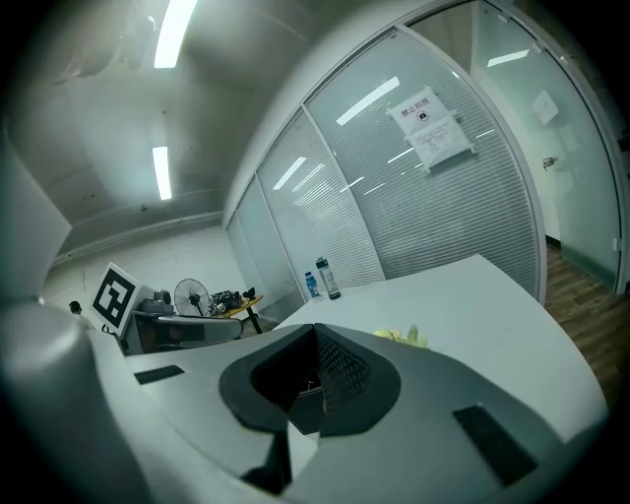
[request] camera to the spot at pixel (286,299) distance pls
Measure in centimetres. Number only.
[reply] 221.0
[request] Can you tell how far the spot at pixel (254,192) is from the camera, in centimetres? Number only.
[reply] 206.0
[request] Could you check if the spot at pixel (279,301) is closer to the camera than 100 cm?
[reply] no
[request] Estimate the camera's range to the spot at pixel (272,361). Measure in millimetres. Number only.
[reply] 64
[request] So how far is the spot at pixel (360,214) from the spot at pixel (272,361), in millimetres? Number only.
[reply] 1120
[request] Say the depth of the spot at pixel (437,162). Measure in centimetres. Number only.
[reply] 63.9
